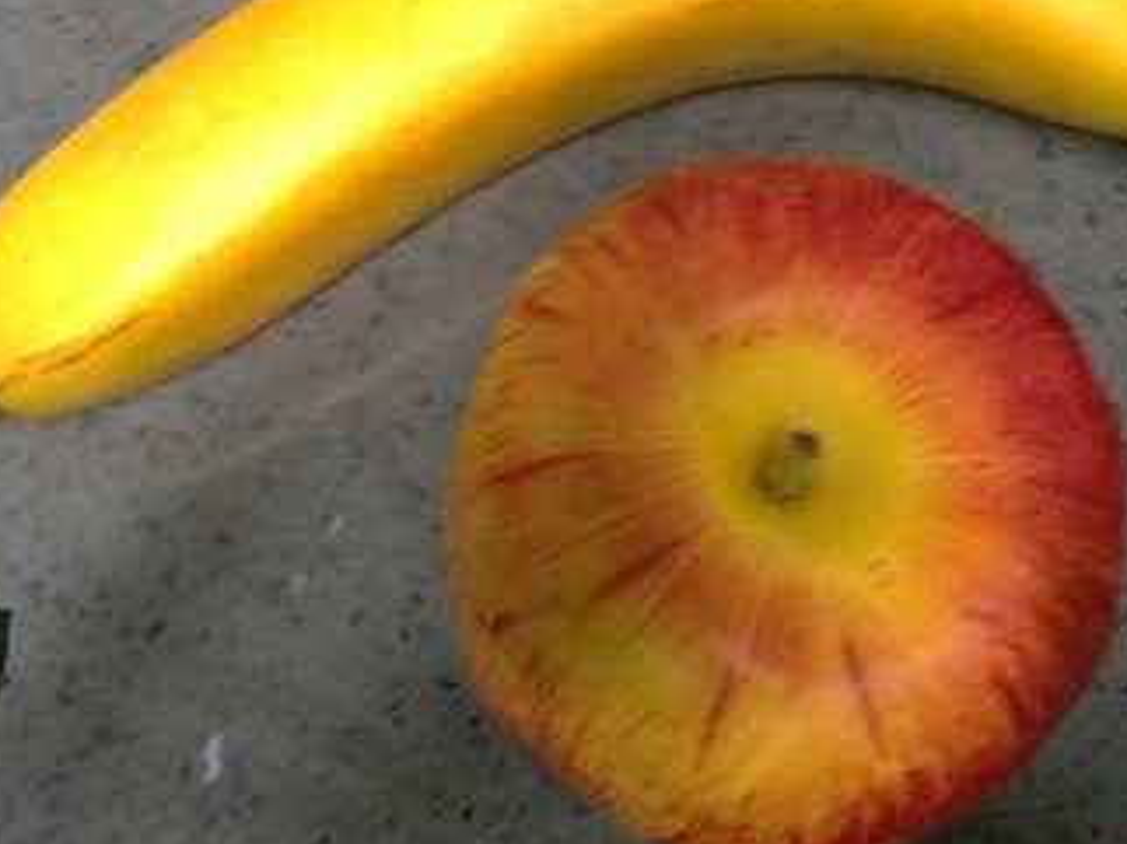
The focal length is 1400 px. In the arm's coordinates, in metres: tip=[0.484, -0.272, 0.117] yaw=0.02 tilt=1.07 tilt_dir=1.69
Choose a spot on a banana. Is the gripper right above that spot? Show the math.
Banana: pixel (631, 50)
Spot straight below the gripper: (560, 613)
Gap right in the image ≈ 0.012 m
Gap up in the image ≈ 0.085 m
Image right, in the arm's axes = (cos(yaw), sin(yaw)) = (cos(0.02), sin(0.02)) = (1.000, 0.020)
Image up, in the arm's axes = (-sin(yaw), cos(yaw)) = (-0.020, 1.000)
Move = gap right * image right + gap up * image up = 0.012 * (1.000, 0.020) + 0.085 * (-0.020, 1.000) = (0.010, 0.085) m
New position = tip + move = (0.484, -0.272) + (0.010, 0.085) = (0.494, -0.187) m
Length of the move = sqrt(0.010^2 + 0.085^2) = 0.086 m
Lined up (within 0.02 m)? 0.086 >= 0.02, so no
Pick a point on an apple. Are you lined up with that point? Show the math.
Apple: pixel (785, 506)
Spot straight below the gripper: (560, 613)
Gap right in the image ≈ 0.020 m
Gap up in the image ≈ 0.010 m
Image right, in the arm's axes = (cos(yaw), sin(yaw)) = (cos(0.02), sin(0.02)) = (1.000, 0.020)
Image up, in the arm's axes = (-sin(yaw), cos(yaw)) = (-0.020, 1.000)
Move = gap right * image right + gap up * image up = 0.020 * (1.000, 0.020) + 0.010 * (-0.020, 1.000) = (0.020, 0.010) m
New position = tip + move = (0.484, -0.272) + (0.020, 0.010) = (0.504, -0.262) m
Length of the move = sqrt(0.020^2 + 0.010^2) = 0.022 m
Lined up (within 0.02 m)? 0.022 >= 0.02, so no
